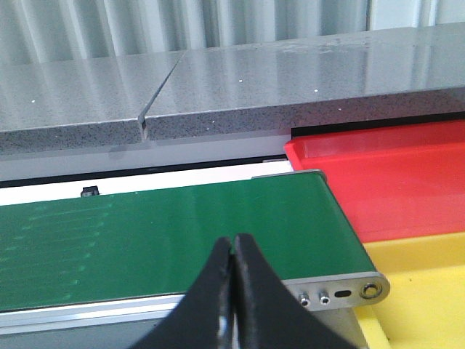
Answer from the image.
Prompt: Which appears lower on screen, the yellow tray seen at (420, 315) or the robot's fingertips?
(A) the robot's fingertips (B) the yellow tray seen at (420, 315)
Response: B

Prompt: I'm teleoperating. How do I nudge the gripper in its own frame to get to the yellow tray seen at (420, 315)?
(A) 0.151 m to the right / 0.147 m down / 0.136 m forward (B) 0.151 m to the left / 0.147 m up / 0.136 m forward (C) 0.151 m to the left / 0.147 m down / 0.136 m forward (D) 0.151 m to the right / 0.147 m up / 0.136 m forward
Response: A

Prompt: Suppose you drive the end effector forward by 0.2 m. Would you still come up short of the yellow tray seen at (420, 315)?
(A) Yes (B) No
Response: B

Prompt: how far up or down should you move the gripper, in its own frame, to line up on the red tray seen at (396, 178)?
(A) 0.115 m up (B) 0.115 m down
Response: B

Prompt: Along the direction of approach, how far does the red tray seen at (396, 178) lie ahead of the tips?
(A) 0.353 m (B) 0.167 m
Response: A

